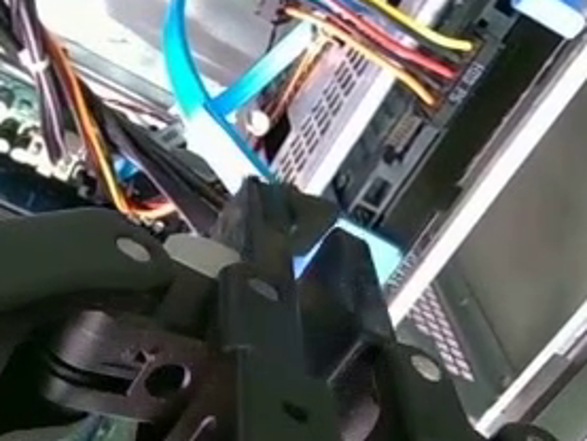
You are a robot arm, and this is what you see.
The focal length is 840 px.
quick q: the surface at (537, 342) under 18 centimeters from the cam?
no
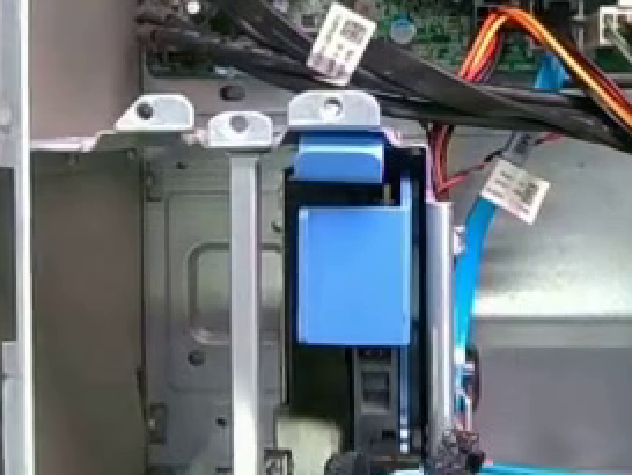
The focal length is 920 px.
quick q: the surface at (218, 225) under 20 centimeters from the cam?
no
